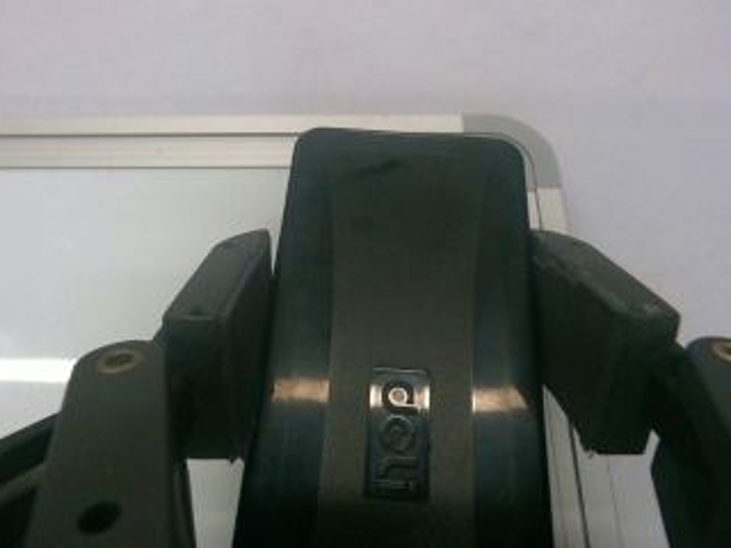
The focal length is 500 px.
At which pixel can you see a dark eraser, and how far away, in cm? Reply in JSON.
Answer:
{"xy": [405, 377], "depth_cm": 8.2}

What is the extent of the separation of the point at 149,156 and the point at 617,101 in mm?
151

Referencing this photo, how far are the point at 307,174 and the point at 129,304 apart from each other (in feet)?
0.208

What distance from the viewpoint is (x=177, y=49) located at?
0.175 m

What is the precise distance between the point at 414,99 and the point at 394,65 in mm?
17

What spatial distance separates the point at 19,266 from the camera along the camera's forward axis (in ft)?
0.434

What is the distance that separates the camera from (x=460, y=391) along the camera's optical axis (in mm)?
81

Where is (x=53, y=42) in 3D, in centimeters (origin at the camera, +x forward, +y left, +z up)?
(17.7, 11.3, 8.4)

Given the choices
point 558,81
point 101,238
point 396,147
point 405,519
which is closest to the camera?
point 405,519

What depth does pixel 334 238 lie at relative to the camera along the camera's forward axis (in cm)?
9.4

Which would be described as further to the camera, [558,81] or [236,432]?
[558,81]

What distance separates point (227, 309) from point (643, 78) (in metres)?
0.167

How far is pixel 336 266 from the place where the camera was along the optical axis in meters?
0.091

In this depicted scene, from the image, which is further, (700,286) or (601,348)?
(700,286)

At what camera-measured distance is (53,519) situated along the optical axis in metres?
0.046

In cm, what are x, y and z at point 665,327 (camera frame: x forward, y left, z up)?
(6.9, -4.2, -0.7)

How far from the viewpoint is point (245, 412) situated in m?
0.077

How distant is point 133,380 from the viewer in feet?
0.211
